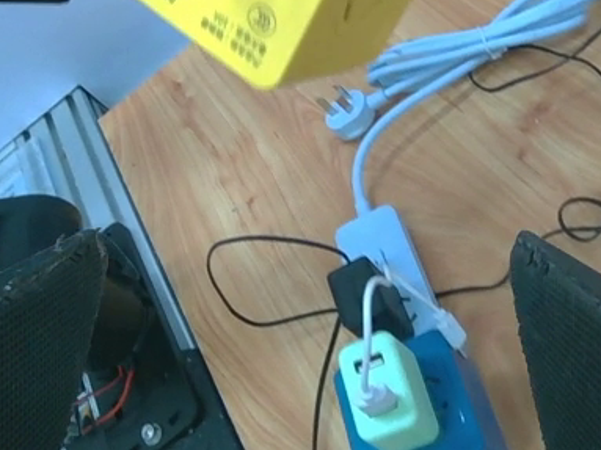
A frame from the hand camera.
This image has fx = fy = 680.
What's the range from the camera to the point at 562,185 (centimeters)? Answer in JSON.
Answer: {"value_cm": 41.4}
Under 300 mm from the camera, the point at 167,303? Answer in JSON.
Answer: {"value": false}
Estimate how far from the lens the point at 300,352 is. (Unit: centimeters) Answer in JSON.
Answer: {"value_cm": 45.2}
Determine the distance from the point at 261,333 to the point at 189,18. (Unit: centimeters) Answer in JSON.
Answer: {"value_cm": 33.8}
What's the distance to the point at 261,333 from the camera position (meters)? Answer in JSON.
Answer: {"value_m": 0.472}
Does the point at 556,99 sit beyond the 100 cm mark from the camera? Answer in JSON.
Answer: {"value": false}
